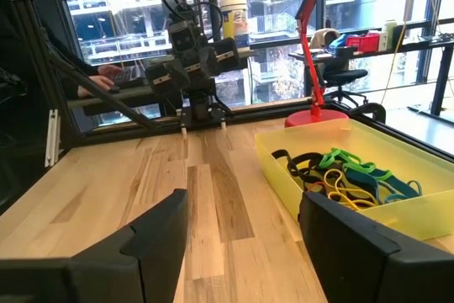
For the fingers to line up with the shallow translucent yellow plastic bin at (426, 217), the hand should shift 7.9 inches right.
Measured along the approach axis, the fingertips are short of the shallow translucent yellow plastic bin by 5.7 inches.
The gripper's vertical error to the shallow translucent yellow plastic bin, expressed in its own frame, is 4.1 inches down.
